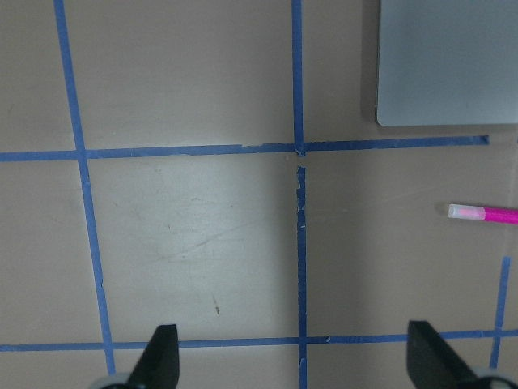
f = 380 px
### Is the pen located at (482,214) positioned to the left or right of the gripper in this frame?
Right!

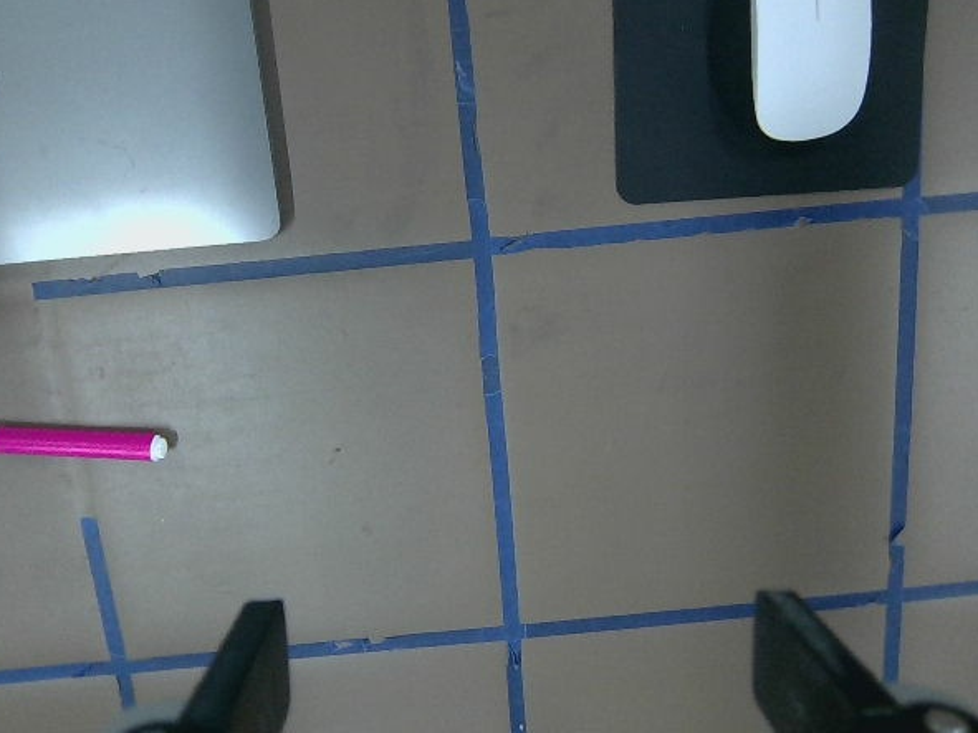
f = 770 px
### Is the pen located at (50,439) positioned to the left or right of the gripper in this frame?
Left!

